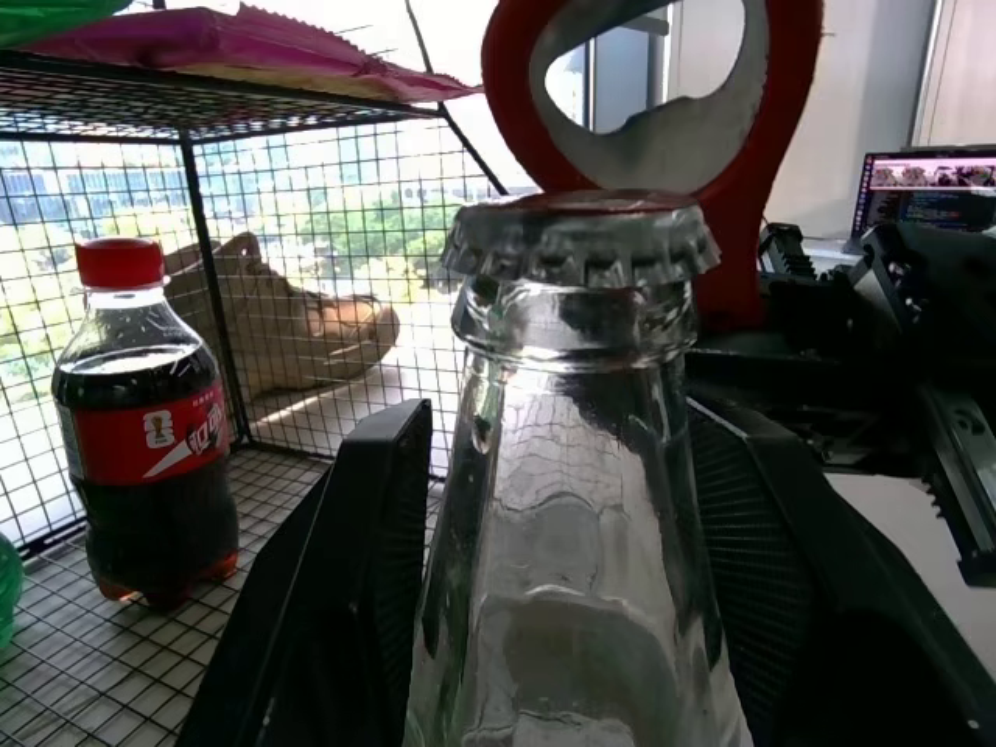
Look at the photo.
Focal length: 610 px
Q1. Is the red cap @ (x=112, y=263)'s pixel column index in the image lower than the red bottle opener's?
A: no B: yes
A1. B

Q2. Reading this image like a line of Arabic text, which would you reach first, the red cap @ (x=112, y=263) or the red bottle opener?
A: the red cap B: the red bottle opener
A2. B

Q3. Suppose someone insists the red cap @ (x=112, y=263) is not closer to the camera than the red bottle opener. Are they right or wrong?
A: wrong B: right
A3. B

